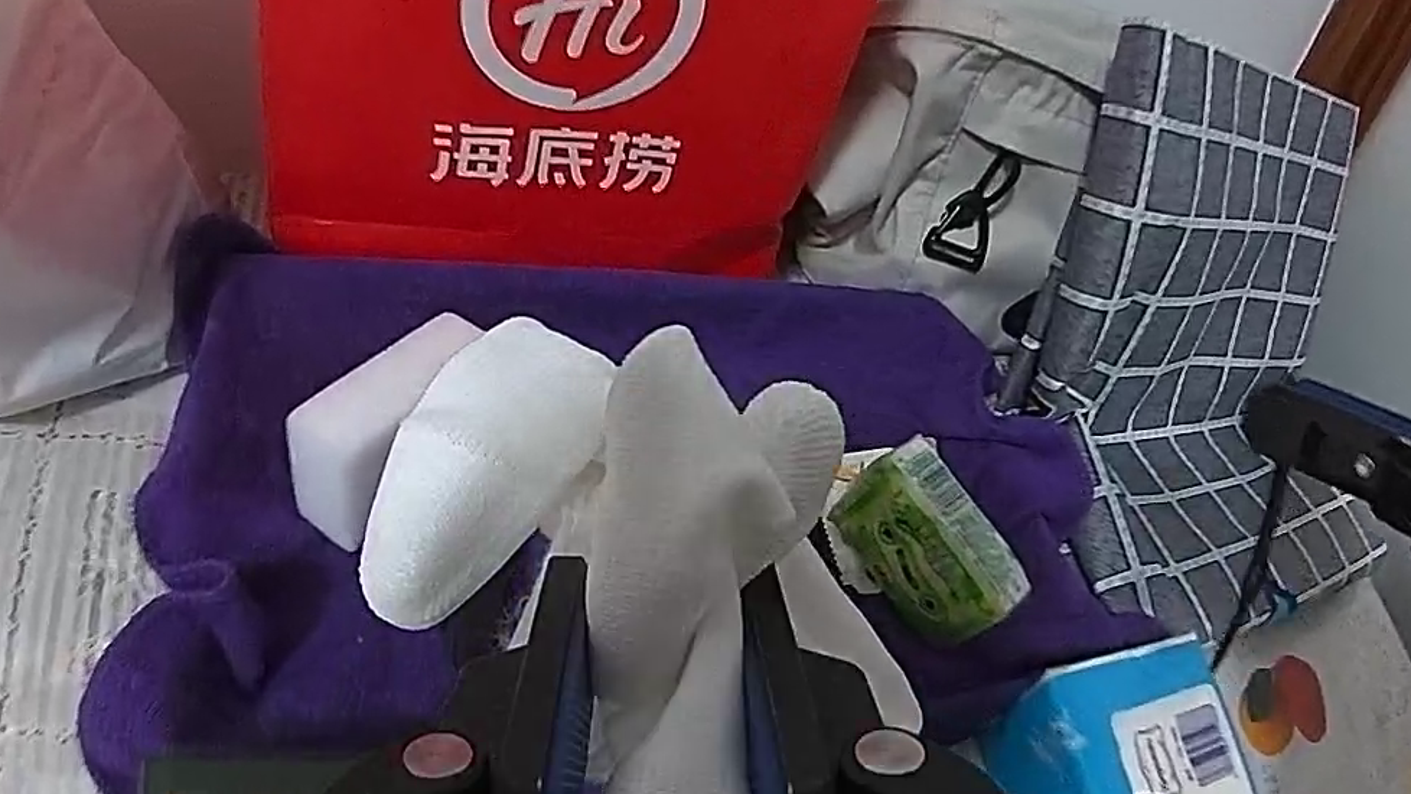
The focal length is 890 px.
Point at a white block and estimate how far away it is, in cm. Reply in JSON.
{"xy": [338, 435], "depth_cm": 26.7}
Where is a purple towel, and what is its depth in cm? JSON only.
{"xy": [257, 650], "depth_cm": 24.5}
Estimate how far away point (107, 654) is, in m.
0.21
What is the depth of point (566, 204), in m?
0.35
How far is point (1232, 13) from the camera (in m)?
0.50
